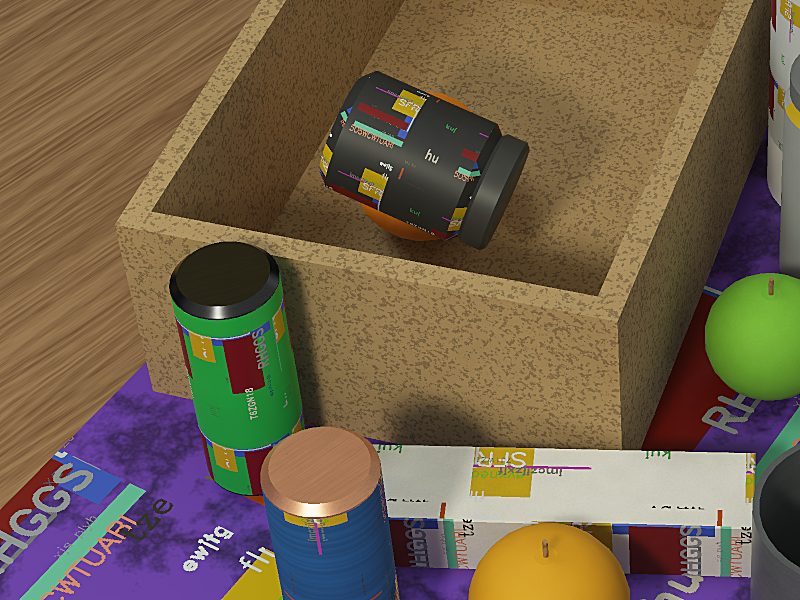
Input: Guess how far the can at (237, 358) is from the lens. Measure in centimeters. Roughly is fine. Just the number.
Output: 113
Input: I need to know if the box at (576, 490) is closer than 200 cm to the camera.
Output: Yep.
Input: Distance from the jar at (422, 160) to the can at (237, 358) (centimeters)? Roughly is fine. Just the number.
Output: 15
Input: How much distance separates the camera from the spot at pixel (590, 397) (centimeters)? Roughly is fine. Just the number.
Output: 115
Input: distance from camera to the jar at (422, 160) (centimeters)? Roughly is fine. Just the number.
Output: 120
